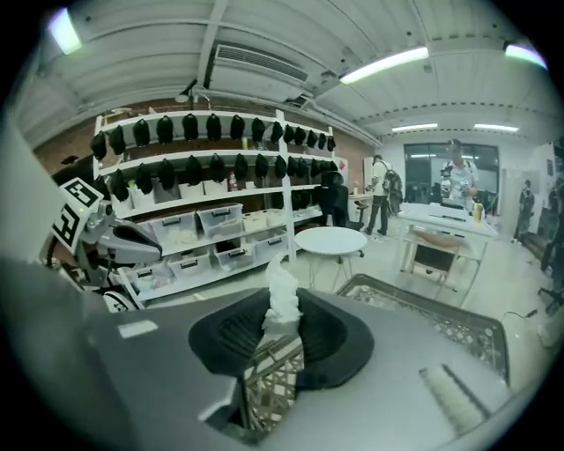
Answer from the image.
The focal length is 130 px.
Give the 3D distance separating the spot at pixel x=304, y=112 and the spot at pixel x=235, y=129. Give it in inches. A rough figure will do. Roughly 69 inches.
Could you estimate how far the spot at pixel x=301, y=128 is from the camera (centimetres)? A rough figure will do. Roughly 152 centimetres.
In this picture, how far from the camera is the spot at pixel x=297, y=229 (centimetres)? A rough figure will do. Roughly 218 centimetres.
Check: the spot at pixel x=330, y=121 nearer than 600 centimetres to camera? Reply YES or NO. YES.
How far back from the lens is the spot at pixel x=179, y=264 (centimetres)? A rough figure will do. Roughly 103 centimetres.
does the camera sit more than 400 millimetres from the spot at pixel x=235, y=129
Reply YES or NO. YES.
